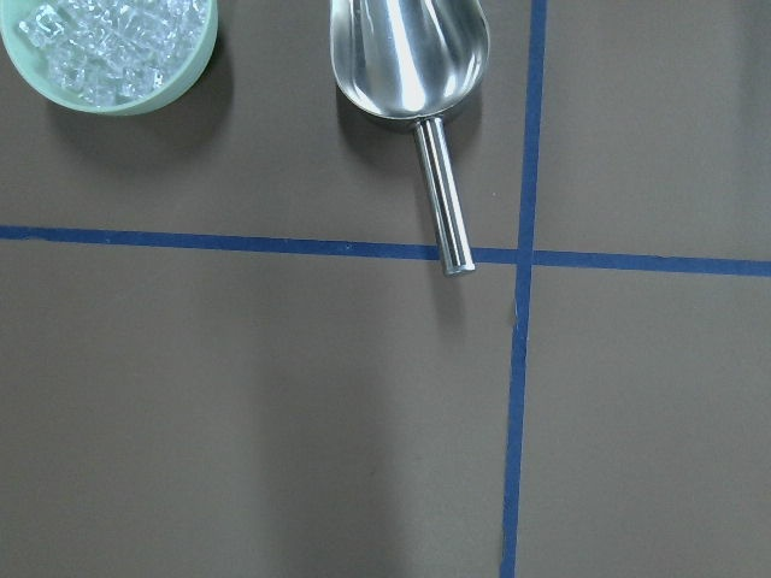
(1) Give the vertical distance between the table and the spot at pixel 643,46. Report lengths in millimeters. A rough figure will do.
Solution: about 0 millimetres
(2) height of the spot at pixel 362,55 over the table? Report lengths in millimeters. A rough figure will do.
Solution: about 29 millimetres
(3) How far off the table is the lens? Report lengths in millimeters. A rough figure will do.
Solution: about 375 millimetres
